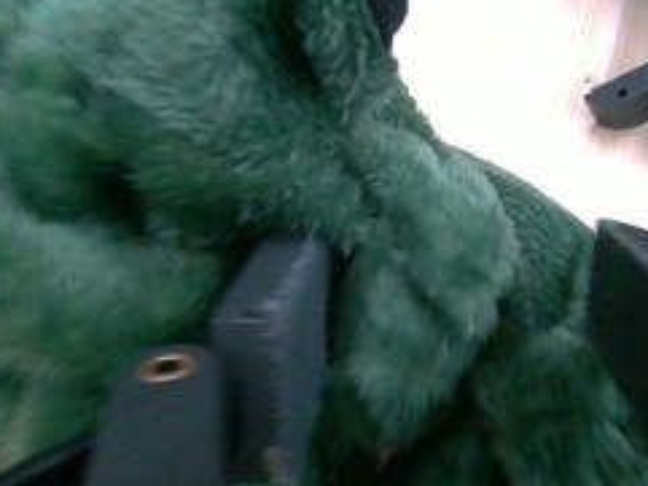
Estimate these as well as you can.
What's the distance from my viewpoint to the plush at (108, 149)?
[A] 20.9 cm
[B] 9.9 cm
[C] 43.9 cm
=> [B]
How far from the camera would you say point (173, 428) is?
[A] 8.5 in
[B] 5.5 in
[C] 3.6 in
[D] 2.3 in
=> [D]
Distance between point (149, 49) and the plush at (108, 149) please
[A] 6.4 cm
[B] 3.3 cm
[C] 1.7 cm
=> [C]
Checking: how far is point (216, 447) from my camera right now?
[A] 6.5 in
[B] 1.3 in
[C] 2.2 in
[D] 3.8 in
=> [C]
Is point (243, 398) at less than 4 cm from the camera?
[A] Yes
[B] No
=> [B]
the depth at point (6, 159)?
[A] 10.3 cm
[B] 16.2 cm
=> [A]
